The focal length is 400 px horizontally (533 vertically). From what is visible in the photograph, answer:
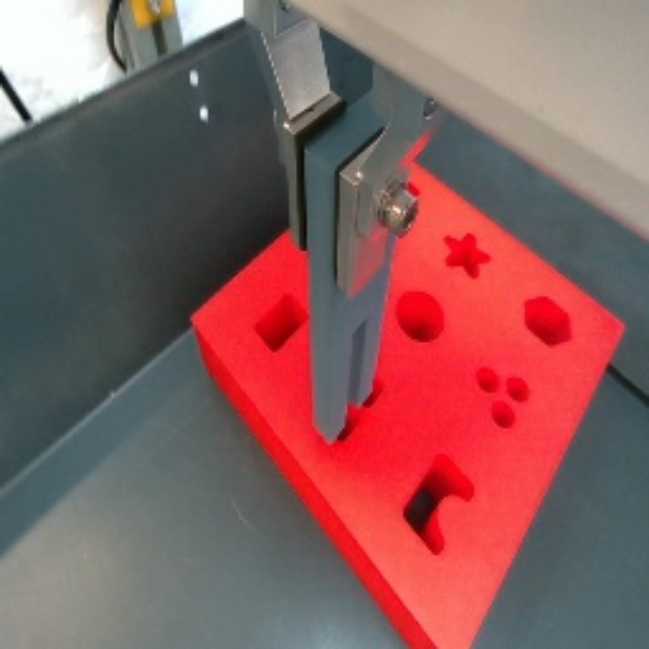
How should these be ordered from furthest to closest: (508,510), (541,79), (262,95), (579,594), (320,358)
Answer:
1. (262,95)
2. (579,594)
3. (508,510)
4. (320,358)
5. (541,79)

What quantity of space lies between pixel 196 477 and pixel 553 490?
0.852 ft

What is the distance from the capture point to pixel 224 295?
295mm

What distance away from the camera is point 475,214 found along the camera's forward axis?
1.120 feet

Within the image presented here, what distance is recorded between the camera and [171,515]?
271 mm

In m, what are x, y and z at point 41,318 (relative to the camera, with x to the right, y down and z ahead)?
(-0.181, -0.003, 0.258)

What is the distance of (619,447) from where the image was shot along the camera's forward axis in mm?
302

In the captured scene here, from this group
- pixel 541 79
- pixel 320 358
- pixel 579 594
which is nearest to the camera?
pixel 541 79

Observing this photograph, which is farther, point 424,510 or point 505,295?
point 505,295

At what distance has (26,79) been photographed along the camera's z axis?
296mm

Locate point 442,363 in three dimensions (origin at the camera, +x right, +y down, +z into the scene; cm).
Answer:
(8.7, 2.0, 27.3)

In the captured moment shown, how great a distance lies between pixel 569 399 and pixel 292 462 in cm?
18.7

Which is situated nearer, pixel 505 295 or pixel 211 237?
pixel 505 295

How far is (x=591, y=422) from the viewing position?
0.311 metres

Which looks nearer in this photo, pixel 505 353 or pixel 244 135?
pixel 505 353

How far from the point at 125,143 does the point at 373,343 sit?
7.58 inches

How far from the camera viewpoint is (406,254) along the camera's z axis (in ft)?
1.044

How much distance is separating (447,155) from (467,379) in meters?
0.203

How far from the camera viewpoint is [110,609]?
0.244 metres

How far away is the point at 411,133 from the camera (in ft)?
0.362

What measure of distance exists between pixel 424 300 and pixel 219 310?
6.10 inches

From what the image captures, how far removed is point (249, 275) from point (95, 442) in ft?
0.487

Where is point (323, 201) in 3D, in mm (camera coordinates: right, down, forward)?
(2, -30, 130)
